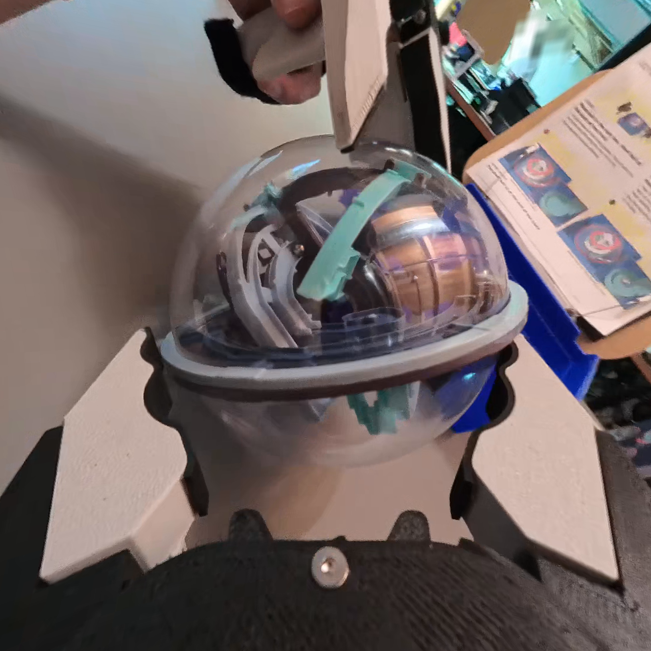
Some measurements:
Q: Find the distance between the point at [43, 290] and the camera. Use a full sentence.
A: From where the picture was taken, the point at [43, 290] is about 169 mm away.
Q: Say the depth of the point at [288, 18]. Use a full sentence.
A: Measured from the camera, the point at [288, 18] is 126 mm away.
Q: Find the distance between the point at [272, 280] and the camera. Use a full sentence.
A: Along the camera's viewing axis, the point at [272, 280] is 109 mm out.
